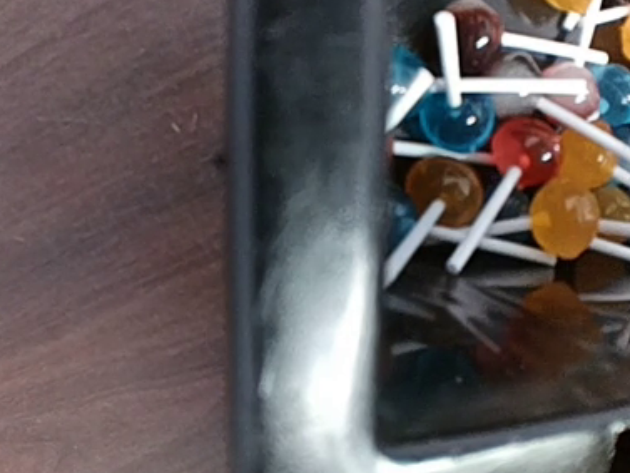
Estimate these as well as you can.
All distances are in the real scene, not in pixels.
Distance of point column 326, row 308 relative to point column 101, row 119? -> The distance from point column 101, row 119 to point column 326, row 308 is 16.0 cm.
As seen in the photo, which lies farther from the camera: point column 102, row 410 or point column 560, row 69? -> In terms of distance to the camera, between point column 102, row 410 and point column 560, row 69 the larger belongs to point column 102, row 410.
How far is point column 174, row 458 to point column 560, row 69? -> Between point column 174, row 458 and point column 560, row 69, the distance is 16.9 cm.
